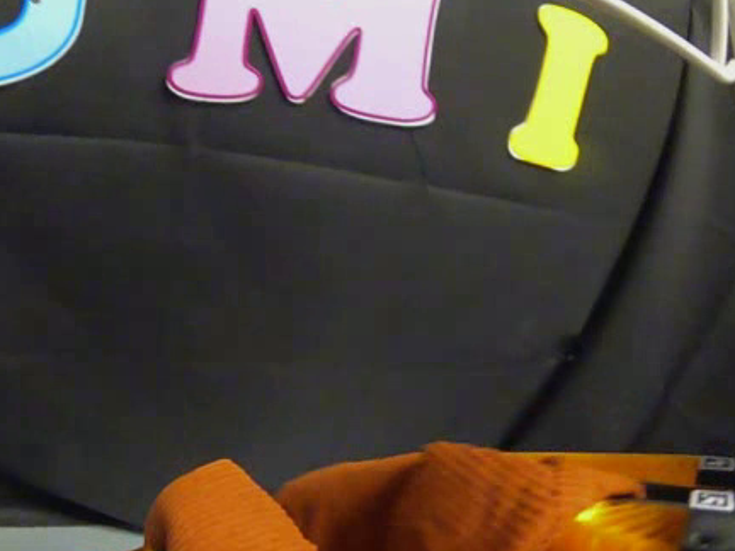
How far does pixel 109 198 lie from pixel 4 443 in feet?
1.723

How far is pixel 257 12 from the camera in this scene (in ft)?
1.789

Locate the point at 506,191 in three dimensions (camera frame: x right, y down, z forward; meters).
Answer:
(0.211, -0.138, 0.785)

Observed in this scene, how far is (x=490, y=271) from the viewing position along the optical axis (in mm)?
844

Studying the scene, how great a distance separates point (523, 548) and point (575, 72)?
2.597ft

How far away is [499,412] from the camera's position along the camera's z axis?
101.7 centimetres

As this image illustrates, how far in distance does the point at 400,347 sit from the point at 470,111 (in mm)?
419

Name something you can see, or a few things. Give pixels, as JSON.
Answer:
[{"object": "orange garment", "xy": [235, 541]}]

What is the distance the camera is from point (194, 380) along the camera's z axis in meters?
0.764

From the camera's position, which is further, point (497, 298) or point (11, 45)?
point (497, 298)

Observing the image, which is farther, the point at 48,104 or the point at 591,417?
the point at 591,417

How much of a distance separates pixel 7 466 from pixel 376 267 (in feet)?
2.396

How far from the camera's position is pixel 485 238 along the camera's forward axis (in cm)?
81.2

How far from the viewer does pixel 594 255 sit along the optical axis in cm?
88.5

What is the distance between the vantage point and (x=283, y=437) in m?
0.891

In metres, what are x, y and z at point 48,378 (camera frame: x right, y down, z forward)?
(-0.454, 0.172, 0.673)

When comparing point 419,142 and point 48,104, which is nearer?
point 48,104

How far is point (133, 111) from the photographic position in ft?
1.788
